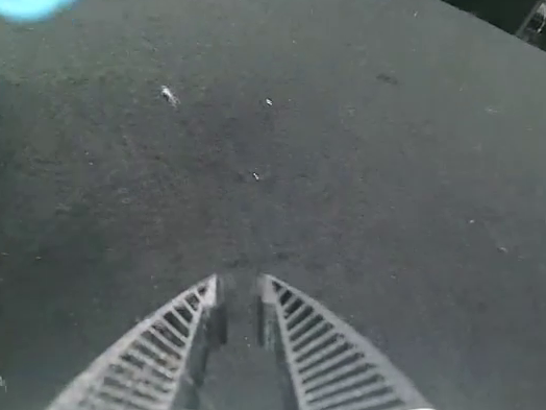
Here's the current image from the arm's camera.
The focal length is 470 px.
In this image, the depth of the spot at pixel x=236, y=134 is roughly 10.3 inches.
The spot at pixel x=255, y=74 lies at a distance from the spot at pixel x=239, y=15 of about 2.2 inches.
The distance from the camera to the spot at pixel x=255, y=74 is 11.4 inches.
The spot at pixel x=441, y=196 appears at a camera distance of 10.2 inches.
